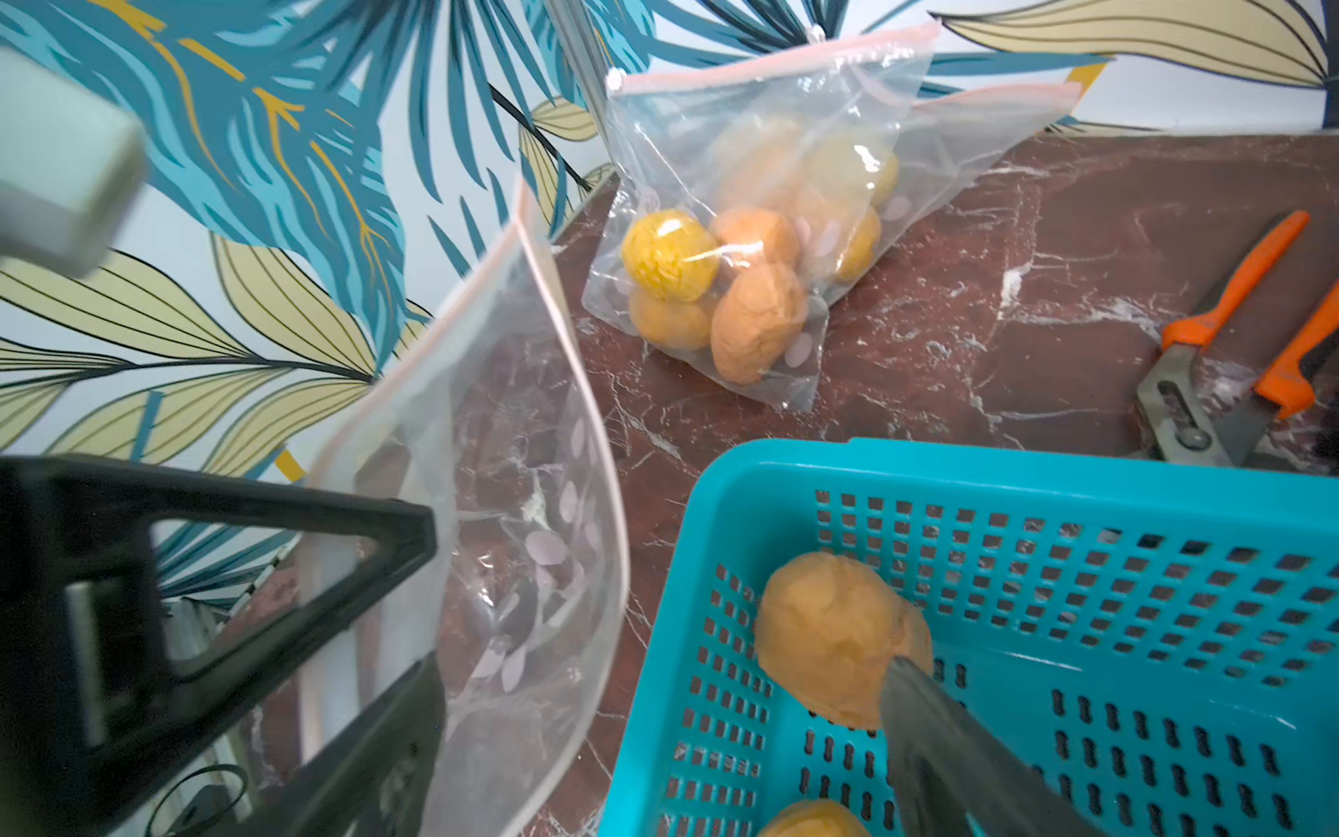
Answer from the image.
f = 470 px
Width across the yellow potato @ (671, 259), please. Round it. Reply in plain English.
7 cm wide.
Tell me the distance from the viewpoint to the yellow potato @ (671, 259). Round it. Reply in plain English.
It's 31 cm away.
